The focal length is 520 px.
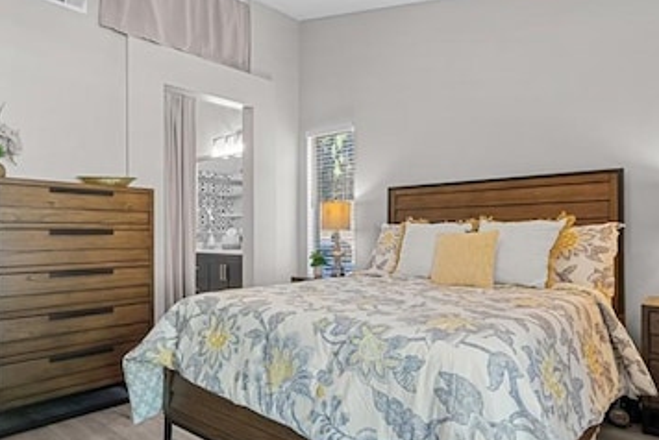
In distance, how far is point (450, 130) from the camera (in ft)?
13.7

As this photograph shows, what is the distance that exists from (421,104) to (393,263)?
1.45m

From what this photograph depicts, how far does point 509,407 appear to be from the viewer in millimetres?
1480

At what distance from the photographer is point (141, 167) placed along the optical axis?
143 inches

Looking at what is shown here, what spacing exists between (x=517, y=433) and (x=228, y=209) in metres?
4.50

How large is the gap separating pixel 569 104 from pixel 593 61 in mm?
303

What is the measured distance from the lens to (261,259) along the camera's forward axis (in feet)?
15.1

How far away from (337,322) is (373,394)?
0.31m

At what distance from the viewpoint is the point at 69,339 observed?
2831 millimetres

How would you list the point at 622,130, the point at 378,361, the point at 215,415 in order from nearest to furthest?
the point at 378,361 → the point at 215,415 → the point at 622,130

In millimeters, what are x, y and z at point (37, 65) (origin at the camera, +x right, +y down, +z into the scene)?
(-1798, -948, 3083)

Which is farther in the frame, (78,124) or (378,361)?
(78,124)

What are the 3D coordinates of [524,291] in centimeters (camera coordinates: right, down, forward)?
(104, 39, 285)

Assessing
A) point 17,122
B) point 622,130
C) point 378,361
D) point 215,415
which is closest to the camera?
point 378,361

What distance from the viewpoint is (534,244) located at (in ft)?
10.2

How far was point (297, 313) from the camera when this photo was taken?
6.65 ft

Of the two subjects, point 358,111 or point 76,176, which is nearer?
point 76,176

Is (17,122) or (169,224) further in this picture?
(169,224)

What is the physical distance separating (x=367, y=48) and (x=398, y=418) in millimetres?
3655

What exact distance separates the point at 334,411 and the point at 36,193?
203 cm

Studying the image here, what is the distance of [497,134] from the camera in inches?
157

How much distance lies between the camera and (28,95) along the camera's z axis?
3.04 metres

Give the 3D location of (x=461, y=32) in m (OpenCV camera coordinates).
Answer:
(1.01, -1.46, 4.16)
